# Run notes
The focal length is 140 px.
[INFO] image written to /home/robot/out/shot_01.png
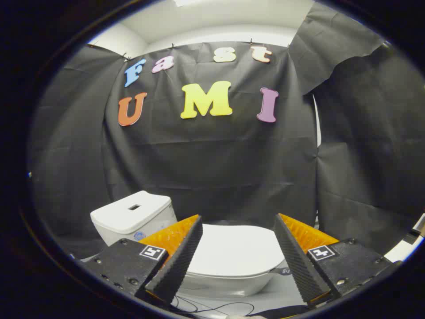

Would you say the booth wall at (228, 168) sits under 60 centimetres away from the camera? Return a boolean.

false

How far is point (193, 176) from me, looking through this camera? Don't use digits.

one hundred ten centimetres

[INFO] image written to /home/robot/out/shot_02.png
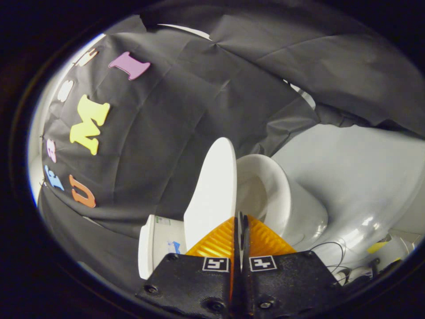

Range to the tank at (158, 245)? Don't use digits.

forty-one centimetres

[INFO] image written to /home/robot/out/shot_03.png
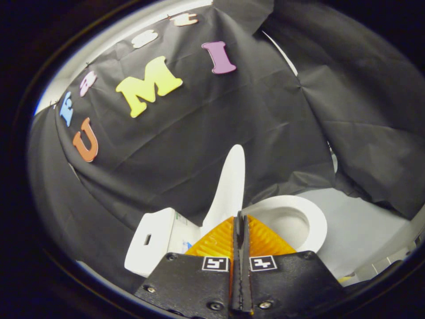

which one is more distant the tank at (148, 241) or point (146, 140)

point (146, 140)

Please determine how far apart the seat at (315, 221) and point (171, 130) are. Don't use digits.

ninety-one centimetres

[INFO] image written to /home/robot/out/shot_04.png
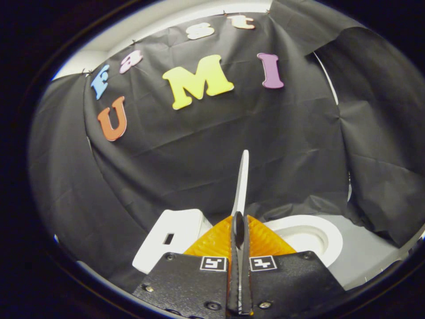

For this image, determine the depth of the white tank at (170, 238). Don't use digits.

thirty-nine centimetres

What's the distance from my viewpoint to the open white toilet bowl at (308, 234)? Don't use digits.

forty-two centimetres

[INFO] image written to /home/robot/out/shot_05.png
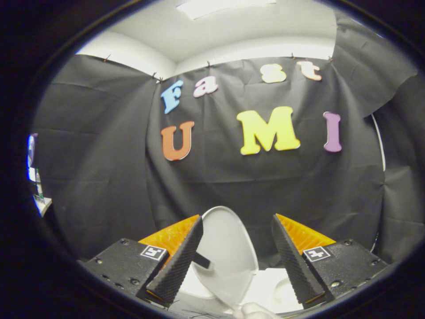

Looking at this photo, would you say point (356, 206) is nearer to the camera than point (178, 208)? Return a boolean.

true

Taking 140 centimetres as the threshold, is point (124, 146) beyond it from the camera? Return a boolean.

false

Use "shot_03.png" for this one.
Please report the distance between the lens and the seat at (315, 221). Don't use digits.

thirty-three centimetres

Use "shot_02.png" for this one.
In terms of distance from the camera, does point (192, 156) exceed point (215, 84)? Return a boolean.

true

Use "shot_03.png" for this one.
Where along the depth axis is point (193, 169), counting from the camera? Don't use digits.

one hundred centimetres

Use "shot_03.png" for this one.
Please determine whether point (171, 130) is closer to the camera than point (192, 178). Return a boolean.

true

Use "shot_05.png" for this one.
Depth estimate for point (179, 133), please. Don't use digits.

one hundred thirteen centimetres

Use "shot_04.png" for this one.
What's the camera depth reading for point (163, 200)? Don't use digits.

one hundred thirteen centimetres

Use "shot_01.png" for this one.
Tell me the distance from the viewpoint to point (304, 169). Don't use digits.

eighty-nine centimetres

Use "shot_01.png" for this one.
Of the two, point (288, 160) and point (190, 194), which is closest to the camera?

point (288, 160)

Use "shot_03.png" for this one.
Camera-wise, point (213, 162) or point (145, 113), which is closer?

point (145, 113)

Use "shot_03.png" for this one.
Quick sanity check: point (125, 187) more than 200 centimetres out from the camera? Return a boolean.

false

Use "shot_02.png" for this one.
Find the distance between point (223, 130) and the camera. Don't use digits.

ninety-six centimetres

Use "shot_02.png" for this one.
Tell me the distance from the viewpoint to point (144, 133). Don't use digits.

eighty-three centimetres

